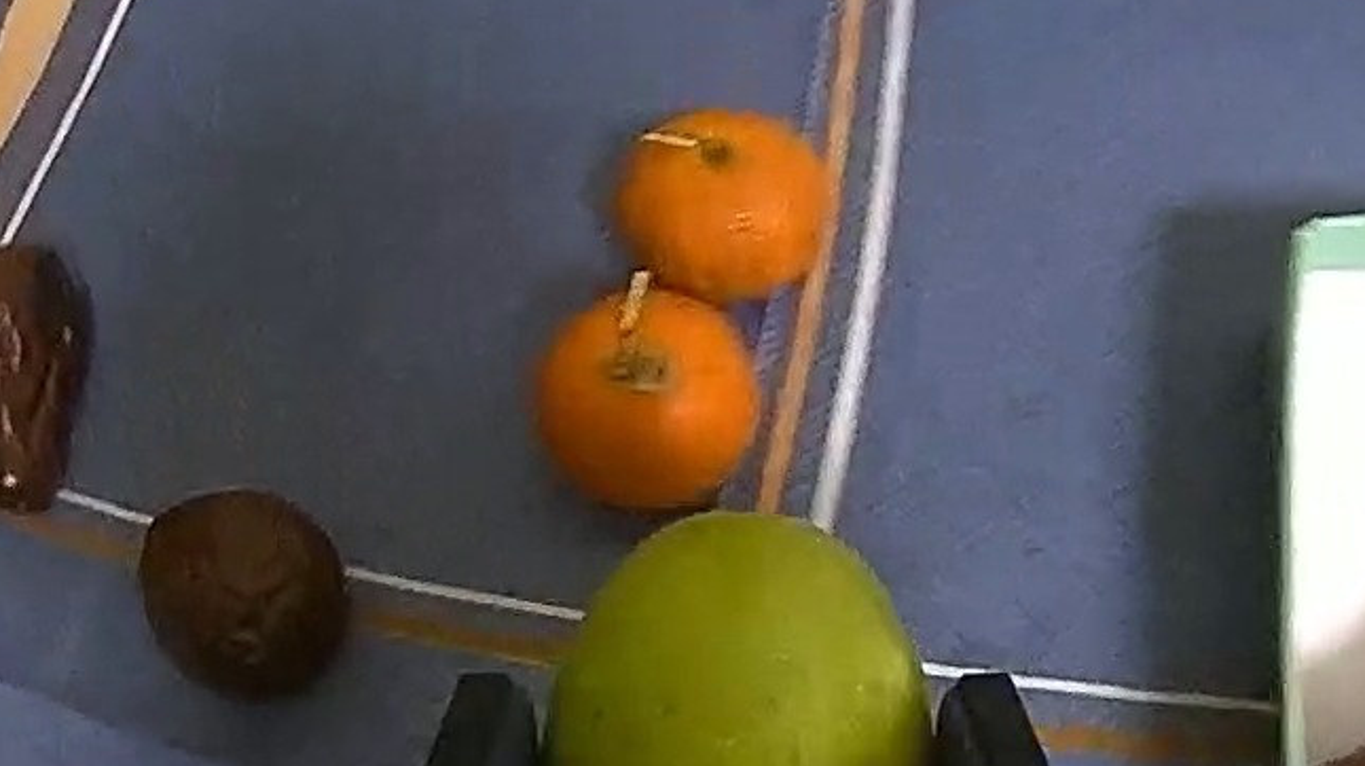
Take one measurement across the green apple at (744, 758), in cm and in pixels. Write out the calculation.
Physical span ≈ 3.5 cm
Edge pixels: (542, 758), (927, 758)
Span in pixels = 927 − 542 = 385 px
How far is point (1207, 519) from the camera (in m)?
0.198
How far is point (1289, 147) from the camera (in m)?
0.222
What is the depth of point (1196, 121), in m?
0.228
